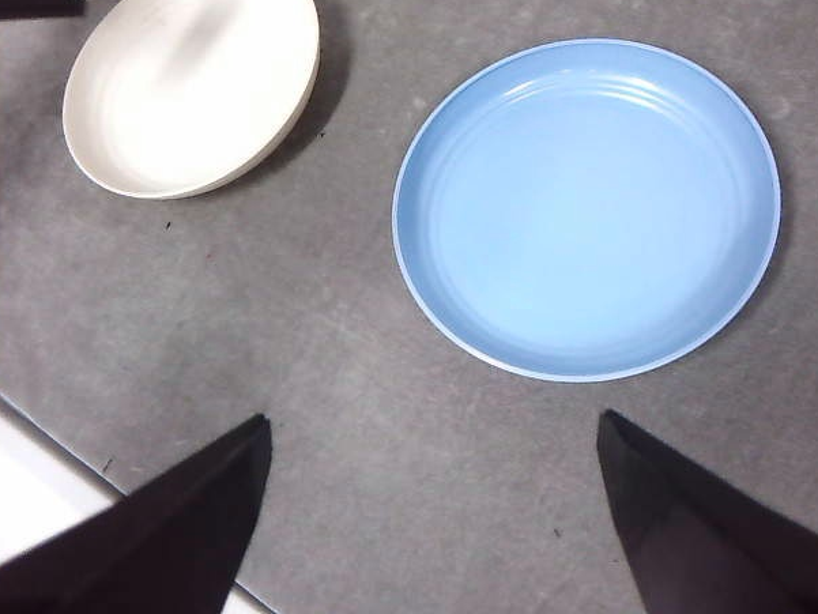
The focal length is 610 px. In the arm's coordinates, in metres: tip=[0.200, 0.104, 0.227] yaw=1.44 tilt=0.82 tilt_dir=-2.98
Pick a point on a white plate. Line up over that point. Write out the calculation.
White plate: pixel (192, 79)
Spot straight below the gripper: (553, 505)
Offset right in the image ≈ -0.238 m
Offset up in the image ≈ 0.293 m
Image right, in the arm's axes = (cos(yaw), sin(yaw)) = (cos(1.44), sin(1.44)) = (0.130, 0.991)
Image up, in the arm's axes = (-sin(yaw), cos(yaw)) = (-0.991, 0.130)
Move = offset right × image right + offset up × image up = -0.238 × (0.130, 0.991) + 0.293 × (-0.991, 0.130) = (-0.321, -0.198) m
Goal = tip + move = (0.200, 0.104) + (-0.321, -0.198) = (-0.121, -0.094) m
Distance to move = √((-0.321)² + (-0.198)²) = 0.377 m
Lined up already (within 0.02 m)? 0.377 ≥ 0.02, so no
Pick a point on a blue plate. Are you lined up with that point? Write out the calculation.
Blue plate: pixel (588, 195)
Spot straight below the gripper: (553, 505)
Offset right in the image ≈ 0.033 m
Offset up in the image ≈ 0.165 m
Image right, in the arm's axes = (cos(yaw), sin(yaw)) = (cos(1.44), sin(1.44)) = (0.130, 0.991)
Image up, in the arm's axes = (-sin(yaw), cos(yaw)) = (-0.991, 0.130)
Move = offset right × image right + offset up × image up = 0.033 × (0.130, 0.991) + 0.165 × (-0.991, 0.130) = (-0.159, 0.054) m
Goal = tip + move = (0.200, 0.104) + (-0.159, 0.054) = (0.041, 0.158) m
Distance to move = √((-0.159)² + 0.054²) = 0.168 m
Lined up (within 0.02 m)? 0.168 ≥ 0.02, so no
